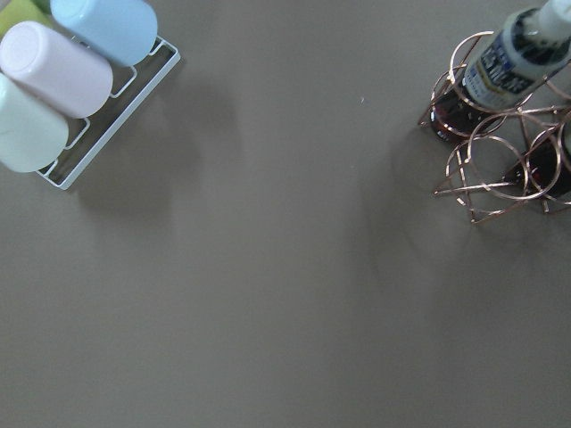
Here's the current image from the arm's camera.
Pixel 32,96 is 12.9 cm above the work surface.
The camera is 48.1 cm above the work surface.
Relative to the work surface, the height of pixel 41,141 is 10.9 cm.
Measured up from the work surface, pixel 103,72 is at 9.8 cm.
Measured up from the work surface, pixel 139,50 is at 8.7 cm.
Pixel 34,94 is 12.7 cm above the work surface.
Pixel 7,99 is 15.4 cm above the work surface.
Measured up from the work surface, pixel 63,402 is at 0.0 cm.
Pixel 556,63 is 17.9 cm above the work surface.
